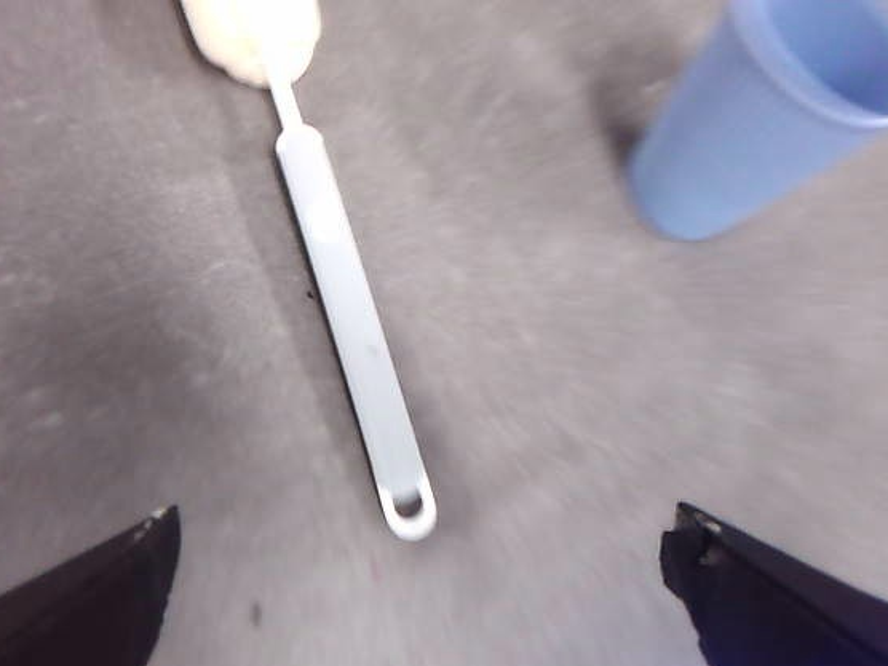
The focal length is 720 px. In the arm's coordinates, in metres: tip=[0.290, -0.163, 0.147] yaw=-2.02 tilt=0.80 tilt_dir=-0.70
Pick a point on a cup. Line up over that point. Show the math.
Cup: pixel (777, 114)
Going straight down, the gripper lands at: (333, 612)
Error right in the image ~ 0.144 m
Error up in the image ~ 0.171 m
Image right, in the arm's axes = (cos(yaw), sin(yaw)) = (cos(-2.02), sin(-2.02)) = (-0.434, -0.901)
Image up, in the arm's axes = (-sin(yaw), cos(yaw)) = (0.901, -0.434)
Move = error right * image right + error up * image up = 0.144 * (-0.434, -0.901) + 0.171 * (0.901, -0.434) = (0.092, -0.204) m
New position = tip + move = (0.290, -0.163) + (0.092, -0.204) = (0.382, -0.367) m
Distance to move = sqrt(0.092**2 + (-0.204)**2) = 0.224 m
Lined up before the move (within 0.02 m)? 0.224 >= 0.02, so no
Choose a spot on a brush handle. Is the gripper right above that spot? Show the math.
Brush handle: pixel (352, 304)
Going straight down, the gripper lands at: (333, 612)
Error right in the image ~ -0.001 m
Error up in the image ~ 0.110 m
Image right, in the arm's axes = (cos(yaw), sin(yaw)) = (cos(-2.02), sin(-2.02)) = (-0.434, -0.901)
Image up, in the arm's axes = (-sin(yaw), cos(yaw)) = (0.901, -0.434)
Move = error right * image right + error up * image up = -0.001 * (-0.434, -0.901) + 0.110 * (0.901, -0.434) = (0.100, -0.047) m
New position = tip + move = (0.290, -0.163) + (0.100, -0.047) = (0.390, -0.210) m
Distance to move = sqrt(0.100**2 + (-0.047)**2) = 0.110 m
Lined up (within 0.02 m)? 0.110 >= 0.02, so no
